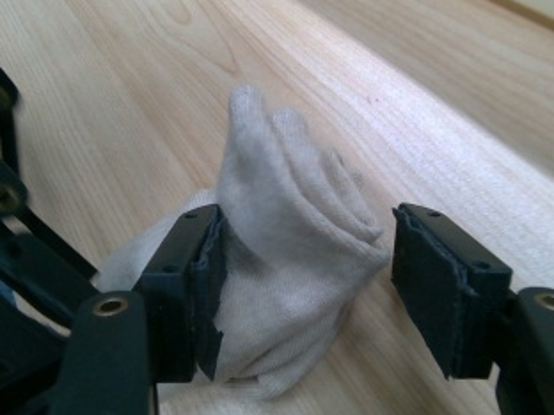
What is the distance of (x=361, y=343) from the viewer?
0.358ft

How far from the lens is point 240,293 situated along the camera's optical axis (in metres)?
0.087

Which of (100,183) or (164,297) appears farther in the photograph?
(100,183)

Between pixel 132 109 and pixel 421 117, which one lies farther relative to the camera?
pixel 132 109

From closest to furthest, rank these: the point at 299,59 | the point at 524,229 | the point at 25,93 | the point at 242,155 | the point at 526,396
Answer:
the point at 526,396, the point at 242,155, the point at 524,229, the point at 299,59, the point at 25,93

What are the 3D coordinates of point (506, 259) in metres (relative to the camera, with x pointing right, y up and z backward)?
(0.064, -0.015, -0.108)

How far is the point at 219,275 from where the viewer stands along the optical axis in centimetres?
8.3

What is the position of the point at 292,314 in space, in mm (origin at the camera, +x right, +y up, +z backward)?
(3, -23, -84)

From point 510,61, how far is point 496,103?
1.8cm

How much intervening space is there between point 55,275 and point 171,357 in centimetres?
3.9

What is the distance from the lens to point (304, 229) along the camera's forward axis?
0.276 feet

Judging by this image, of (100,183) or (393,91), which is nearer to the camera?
(393,91)

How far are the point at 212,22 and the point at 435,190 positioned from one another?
132 millimetres

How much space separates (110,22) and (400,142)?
6.73 inches

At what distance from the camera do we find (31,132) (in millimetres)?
189

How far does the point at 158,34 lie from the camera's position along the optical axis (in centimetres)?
19.1

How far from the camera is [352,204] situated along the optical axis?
9.6 centimetres

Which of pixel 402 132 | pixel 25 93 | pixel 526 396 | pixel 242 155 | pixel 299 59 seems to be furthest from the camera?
pixel 25 93

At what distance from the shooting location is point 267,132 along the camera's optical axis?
8.6cm

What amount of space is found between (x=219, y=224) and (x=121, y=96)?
0.123 metres

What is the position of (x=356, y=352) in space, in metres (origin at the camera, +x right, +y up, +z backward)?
(0.022, -0.041, -0.108)

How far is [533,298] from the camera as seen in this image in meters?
0.062
